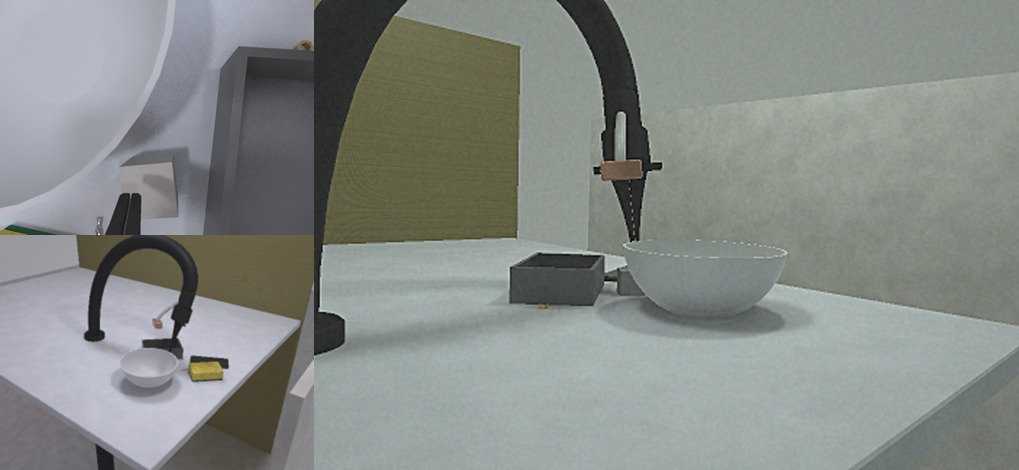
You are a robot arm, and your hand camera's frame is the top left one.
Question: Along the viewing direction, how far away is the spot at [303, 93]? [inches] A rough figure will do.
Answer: 5 inches

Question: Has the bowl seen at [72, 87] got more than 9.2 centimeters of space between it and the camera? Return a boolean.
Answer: True

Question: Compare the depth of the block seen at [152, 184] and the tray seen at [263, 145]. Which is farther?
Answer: The tray

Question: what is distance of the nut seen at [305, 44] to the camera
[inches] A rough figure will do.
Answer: 5 inches

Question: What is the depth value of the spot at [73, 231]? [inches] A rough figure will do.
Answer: 6 inches

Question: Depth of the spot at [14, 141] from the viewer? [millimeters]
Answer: 137 millimeters

